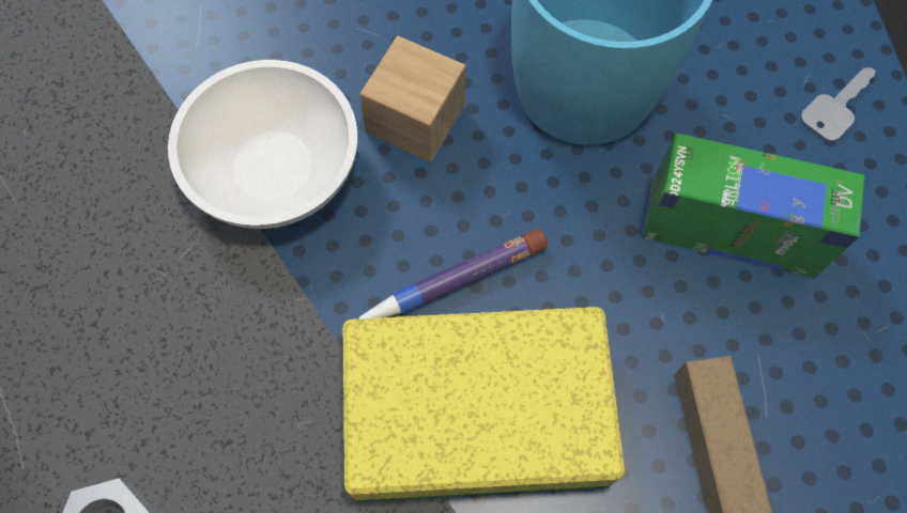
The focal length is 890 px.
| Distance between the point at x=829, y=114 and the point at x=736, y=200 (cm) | 10.6 |
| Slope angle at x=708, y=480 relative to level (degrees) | 90 |
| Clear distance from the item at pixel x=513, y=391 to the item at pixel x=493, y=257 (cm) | 0.5 |
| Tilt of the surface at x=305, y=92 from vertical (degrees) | 33 |
